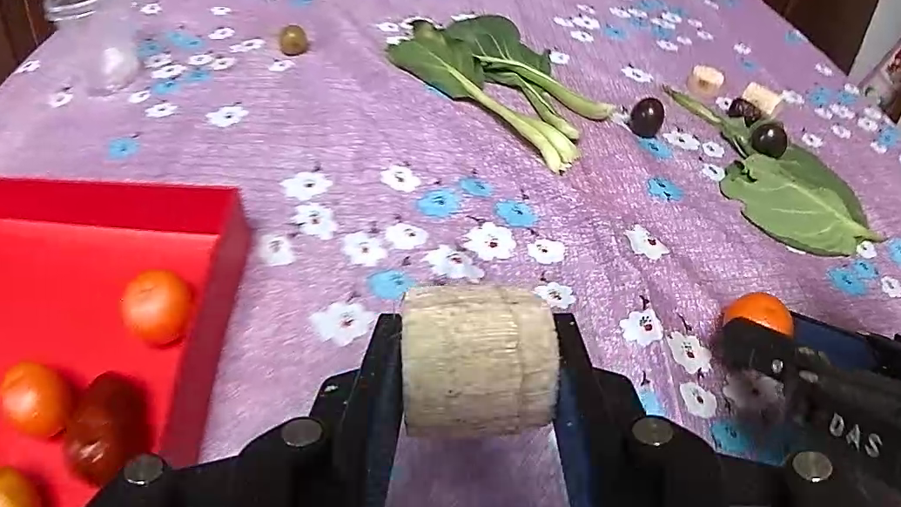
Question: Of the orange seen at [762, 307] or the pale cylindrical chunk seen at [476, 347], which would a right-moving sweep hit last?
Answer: the orange

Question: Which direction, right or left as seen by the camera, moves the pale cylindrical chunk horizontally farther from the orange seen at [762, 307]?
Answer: left

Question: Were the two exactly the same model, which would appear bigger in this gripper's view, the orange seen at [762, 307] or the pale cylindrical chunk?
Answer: the pale cylindrical chunk

